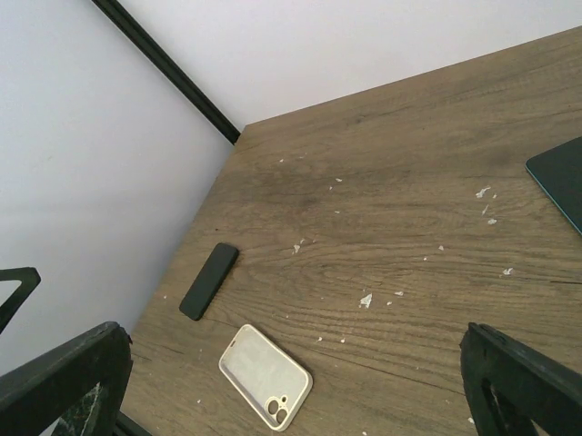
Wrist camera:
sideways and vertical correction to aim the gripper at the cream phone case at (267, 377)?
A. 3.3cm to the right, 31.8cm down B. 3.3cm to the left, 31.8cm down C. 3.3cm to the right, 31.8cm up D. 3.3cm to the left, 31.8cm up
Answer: B.
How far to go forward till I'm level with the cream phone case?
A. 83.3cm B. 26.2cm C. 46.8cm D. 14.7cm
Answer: B.
